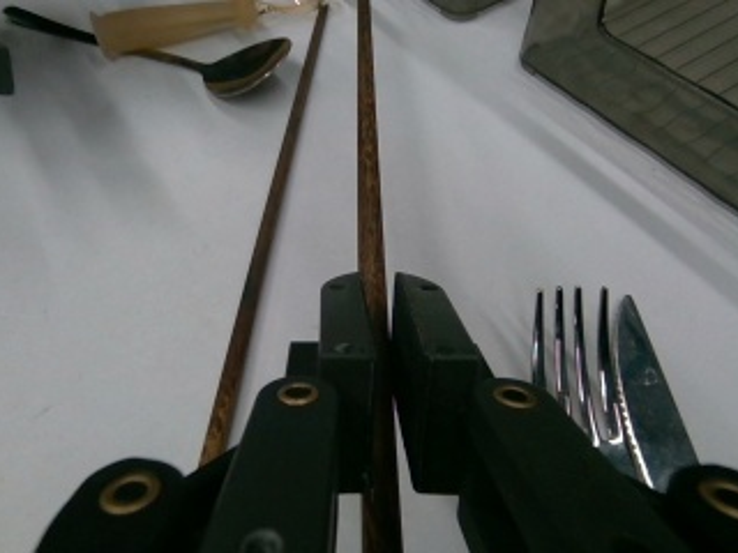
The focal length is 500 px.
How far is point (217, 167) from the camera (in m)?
0.206
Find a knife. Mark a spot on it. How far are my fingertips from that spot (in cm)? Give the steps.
Where the fingertips would meet: at (366, 305), depth: about 11.2 cm
Knife: at (658, 441), depth: about 13.2 cm
Ahead = object depth - fingertip depth = 13.2 - 11.2 = 2.0 cm
Right of the fingertips: about 7.9 cm
Down from the fingertips: about 3.7 cm
Distance = sqrt(ahead^2 + right^2 + down^2) = sqrt(2.0^2 + 7.9^2 + 3.7^2) = 8.9 cm
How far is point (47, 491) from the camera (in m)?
0.142
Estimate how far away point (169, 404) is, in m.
0.153
